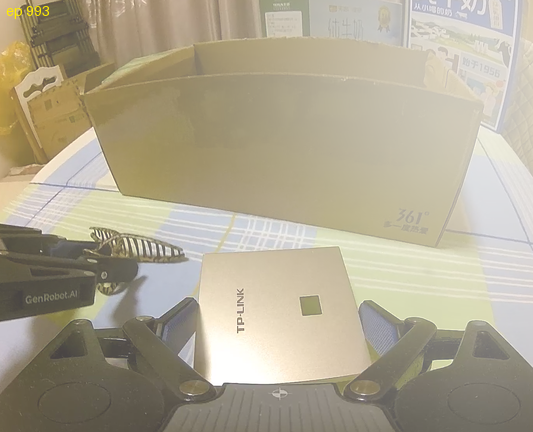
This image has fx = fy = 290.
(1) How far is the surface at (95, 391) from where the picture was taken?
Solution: 1.9 inches.
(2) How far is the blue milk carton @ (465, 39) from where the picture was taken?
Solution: 13.7 inches.
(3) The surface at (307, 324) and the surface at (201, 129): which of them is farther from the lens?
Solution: The surface at (201, 129).
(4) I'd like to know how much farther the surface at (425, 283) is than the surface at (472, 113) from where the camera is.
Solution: 2.1 inches.
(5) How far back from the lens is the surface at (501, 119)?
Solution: 14.4 inches.
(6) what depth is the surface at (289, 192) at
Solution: 9.0 inches.
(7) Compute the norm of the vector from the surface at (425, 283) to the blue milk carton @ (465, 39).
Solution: 18.0 inches.
